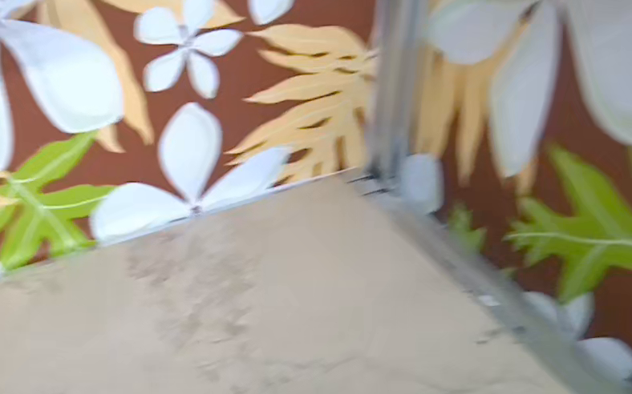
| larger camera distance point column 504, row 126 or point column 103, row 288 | point column 504, row 126 |
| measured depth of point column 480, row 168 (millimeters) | 581 |
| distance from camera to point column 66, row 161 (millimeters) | 511 |
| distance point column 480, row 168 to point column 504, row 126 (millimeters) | 48 |
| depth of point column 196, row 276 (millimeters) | 491 |
